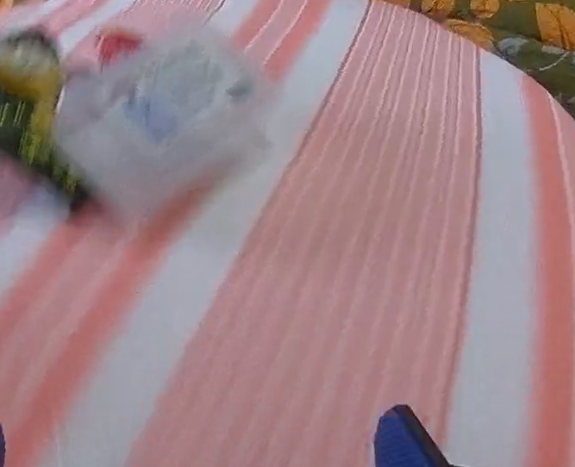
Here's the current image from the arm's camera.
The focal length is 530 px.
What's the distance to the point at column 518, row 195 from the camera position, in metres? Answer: 0.225 metres
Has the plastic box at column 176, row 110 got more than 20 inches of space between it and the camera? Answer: no
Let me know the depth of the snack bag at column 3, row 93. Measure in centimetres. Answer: 22.6 centimetres
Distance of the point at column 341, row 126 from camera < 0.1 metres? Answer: no
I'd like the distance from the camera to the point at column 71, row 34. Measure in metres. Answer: 0.373 metres
